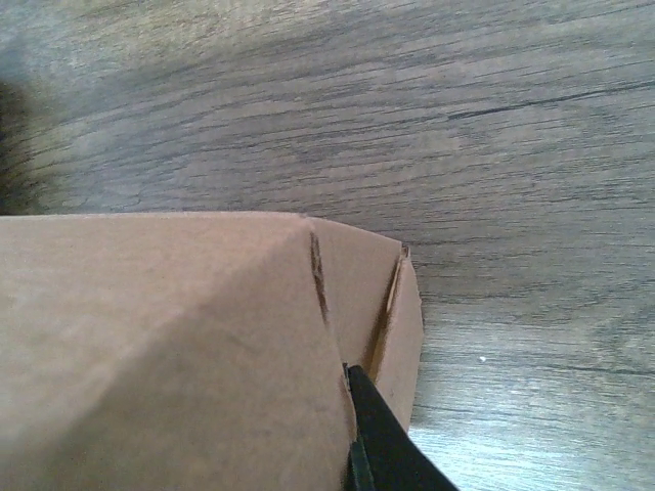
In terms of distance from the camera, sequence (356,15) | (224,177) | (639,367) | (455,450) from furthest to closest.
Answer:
1. (224,177)
2. (356,15)
3. (455,450)
4. (639,367)

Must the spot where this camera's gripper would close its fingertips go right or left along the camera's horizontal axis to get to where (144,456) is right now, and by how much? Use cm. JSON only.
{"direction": "left", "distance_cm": 2.0}

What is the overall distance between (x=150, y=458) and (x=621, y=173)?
0.17m

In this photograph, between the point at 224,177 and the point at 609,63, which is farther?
the point at 224,177

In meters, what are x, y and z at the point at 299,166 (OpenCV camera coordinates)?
(-0.013, -0.039, 0.196)

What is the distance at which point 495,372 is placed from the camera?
16.0 centimetres

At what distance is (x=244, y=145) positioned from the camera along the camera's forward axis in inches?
8.20

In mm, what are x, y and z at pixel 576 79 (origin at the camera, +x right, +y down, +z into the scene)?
(97, -64, 153)

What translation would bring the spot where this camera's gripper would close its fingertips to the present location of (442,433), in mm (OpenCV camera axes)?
(47, 44, 71)

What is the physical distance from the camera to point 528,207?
158mm

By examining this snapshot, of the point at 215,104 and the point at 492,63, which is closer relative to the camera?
the point at 492,63

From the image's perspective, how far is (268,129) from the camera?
20.3cm

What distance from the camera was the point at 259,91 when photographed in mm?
206

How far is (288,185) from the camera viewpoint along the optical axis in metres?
0.20

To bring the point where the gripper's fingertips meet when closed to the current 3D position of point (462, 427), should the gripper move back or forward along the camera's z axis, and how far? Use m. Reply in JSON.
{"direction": "forward", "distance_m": 0.068}

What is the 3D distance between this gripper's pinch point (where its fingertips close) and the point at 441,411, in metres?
0.09

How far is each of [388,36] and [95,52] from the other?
0.19 m

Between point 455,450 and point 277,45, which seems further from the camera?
point 277,45

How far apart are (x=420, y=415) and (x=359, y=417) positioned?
4.47 inches

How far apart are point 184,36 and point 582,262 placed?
0.759ft

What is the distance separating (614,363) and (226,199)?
0.18 meters

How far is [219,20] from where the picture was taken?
21.8cm

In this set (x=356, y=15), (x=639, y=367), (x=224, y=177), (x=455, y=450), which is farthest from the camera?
(x=224, y=177)

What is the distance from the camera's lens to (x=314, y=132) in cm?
19.4

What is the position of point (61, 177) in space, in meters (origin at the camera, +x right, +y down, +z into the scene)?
(-0.174, -0.045, 0.261)

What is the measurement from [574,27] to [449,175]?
2.86 inches

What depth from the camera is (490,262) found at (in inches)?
6.38
